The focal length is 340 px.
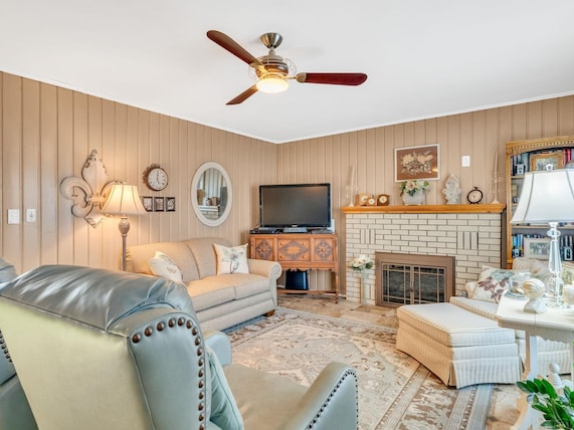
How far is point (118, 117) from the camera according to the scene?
3.58 meters

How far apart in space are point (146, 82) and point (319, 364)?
2890 mm

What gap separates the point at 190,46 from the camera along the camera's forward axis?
8.00ft

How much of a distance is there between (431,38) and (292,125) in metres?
2.50

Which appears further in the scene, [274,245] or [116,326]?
[274,245]

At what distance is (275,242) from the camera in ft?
15.6

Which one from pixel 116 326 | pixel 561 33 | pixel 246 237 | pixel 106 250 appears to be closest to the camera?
pixel 116 326

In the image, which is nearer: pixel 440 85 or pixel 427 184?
pixel 440 85

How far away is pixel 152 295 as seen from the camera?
686mm

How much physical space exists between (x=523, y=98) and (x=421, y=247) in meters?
1.95

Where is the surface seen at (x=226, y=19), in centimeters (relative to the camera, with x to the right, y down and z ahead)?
(-37, -120, 211)

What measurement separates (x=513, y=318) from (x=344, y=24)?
1.93m

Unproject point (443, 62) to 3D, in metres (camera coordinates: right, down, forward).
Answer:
(1.25, -1.21, 2.77)

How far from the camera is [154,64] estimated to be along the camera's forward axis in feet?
8.98

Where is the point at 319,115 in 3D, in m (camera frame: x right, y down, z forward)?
(0.39, -1.23, 4.23)

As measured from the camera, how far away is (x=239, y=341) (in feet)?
10.9

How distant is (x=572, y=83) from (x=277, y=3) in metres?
3.07

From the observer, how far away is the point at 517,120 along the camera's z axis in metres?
3.85

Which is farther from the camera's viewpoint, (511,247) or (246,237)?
(246,237)

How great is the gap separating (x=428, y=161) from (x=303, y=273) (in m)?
2.27

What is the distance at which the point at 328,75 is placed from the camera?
2299 mm

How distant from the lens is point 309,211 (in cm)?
494

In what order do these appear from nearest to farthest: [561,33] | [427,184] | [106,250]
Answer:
[561,33] < [106,250] < [427,184]
